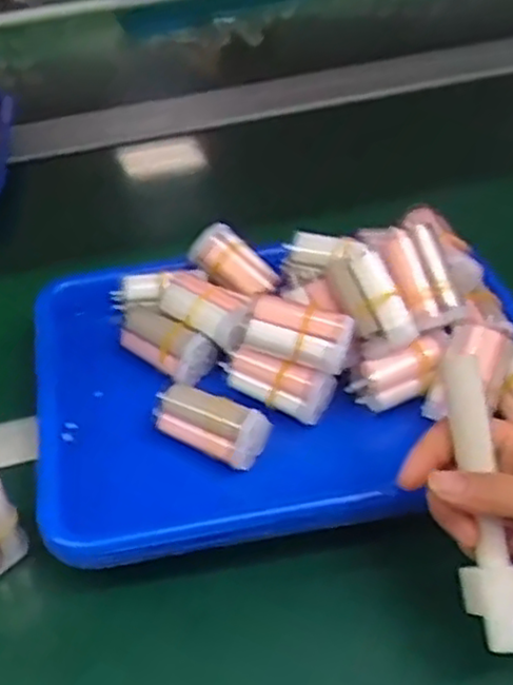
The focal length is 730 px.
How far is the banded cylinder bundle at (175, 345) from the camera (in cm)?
51.5
